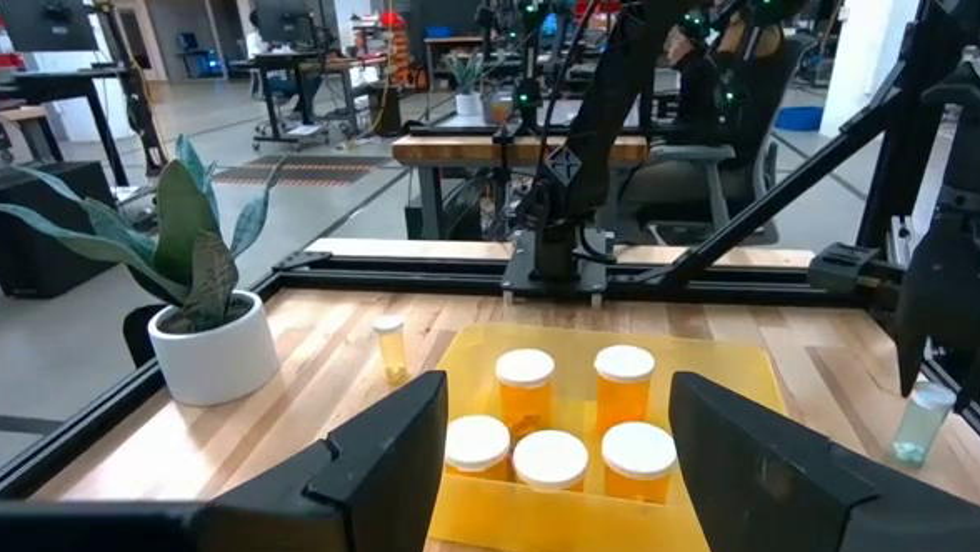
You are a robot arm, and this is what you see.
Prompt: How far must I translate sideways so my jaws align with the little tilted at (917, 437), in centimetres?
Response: Right by 29.2 centimetres

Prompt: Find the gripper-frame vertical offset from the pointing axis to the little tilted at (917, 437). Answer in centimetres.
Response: Down by 17.9 centimetres

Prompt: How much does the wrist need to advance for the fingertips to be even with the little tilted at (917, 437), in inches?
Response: About 9.9 inches

